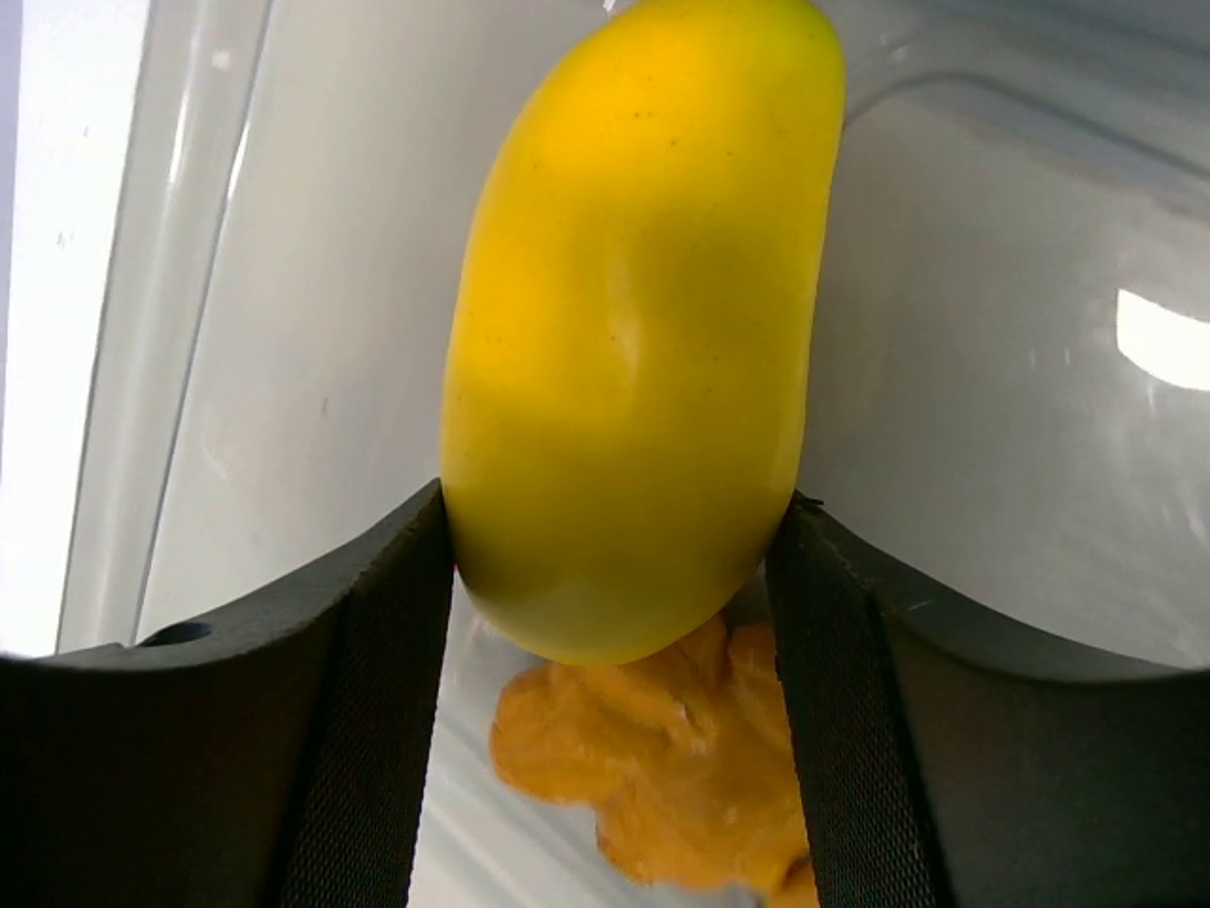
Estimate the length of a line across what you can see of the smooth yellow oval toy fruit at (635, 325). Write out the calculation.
Physical size ≈ 5.5 cm
Endpoints: (458, 303), (807, 347)
Apparent size = √((807 - 458)² + (347 - 303)²) = 352 px
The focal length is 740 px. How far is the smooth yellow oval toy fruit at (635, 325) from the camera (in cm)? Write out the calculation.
Distance from the camera = focal length × physical size / apparent size = 740 × 5.5 / 352 = 11.6 cm
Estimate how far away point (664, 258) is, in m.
0.102
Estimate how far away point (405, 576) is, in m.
0.104
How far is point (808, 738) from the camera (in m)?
0.108
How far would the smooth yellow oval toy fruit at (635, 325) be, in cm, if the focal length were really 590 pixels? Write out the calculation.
Distance from the camera = focal length × physical size / apparent size = 590 × 5.5 / 352 = 9.2 cm
